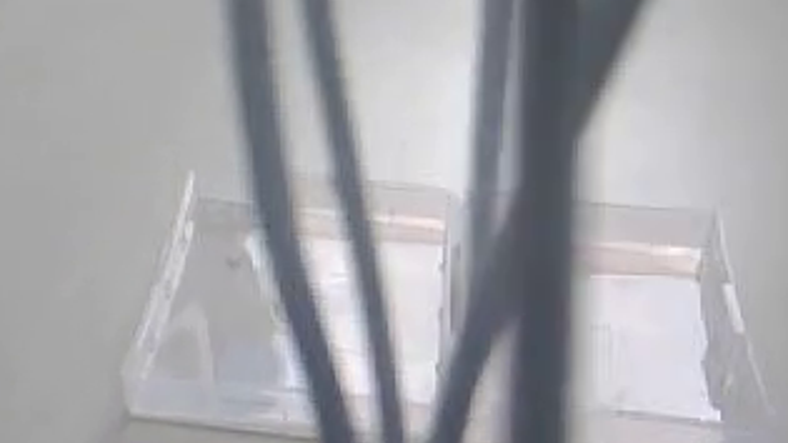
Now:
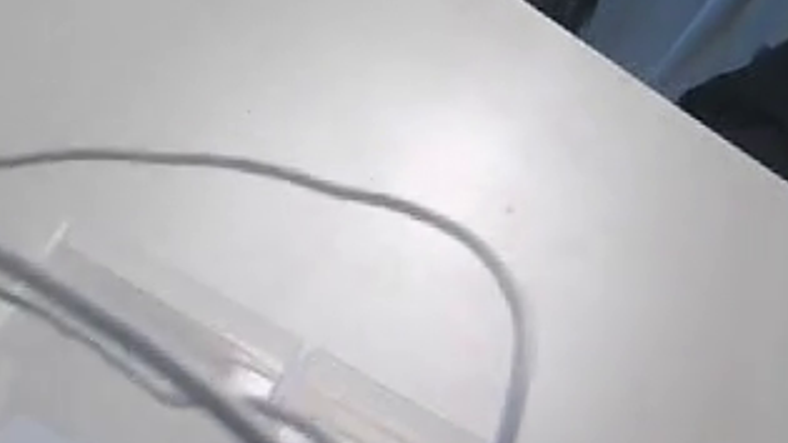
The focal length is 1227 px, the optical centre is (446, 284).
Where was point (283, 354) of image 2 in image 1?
[438, 209]
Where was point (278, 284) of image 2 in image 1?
[406, 159]
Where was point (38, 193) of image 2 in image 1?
[157, 165]
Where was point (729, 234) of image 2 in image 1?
out of view
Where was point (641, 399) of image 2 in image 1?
out of view
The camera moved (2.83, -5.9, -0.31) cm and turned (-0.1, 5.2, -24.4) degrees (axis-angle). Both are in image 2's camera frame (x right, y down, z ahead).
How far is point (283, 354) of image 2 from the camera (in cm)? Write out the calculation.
Match in image 1: (438, 209)
Lens distortion: small
With the camera's turn undone = (438, 209) rotated by (0.1, -5.2, 24.4) degrees = (362, 187)
Disparity in y = 187 - 354 = -167 px
Pixels from centre = 187 - 284 = -97 px
Depth = (focal length * move down - pixels from centre * move ahead) / disparity = (1227 * (-5.9) - (-97) * (-0.31)) / (-167) = (-7239.3 - 30.07) / (-167) = -7269.37 / (-167) = 43.5 cm
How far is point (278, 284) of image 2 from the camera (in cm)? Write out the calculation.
Match in image 1: (406, 159)
Lens distortion: small
With the camera's turn undone = (406, 159) rotated by (0.1, -5.2, 24.4) degrees = (353, 127)
Disparity in y = 127 - 284 = -157 px
Pixels from centre = 127 - 284 = -157 px
Depth = (focal length * move down - pixels from centre * move ahead) / disparity = (1227 * (-5.9) - (-157) * (-0.31)) / (-157) = (-7239.3 - 48.67) / (-157) = -7287.97 / (-157) = 46.4 cm
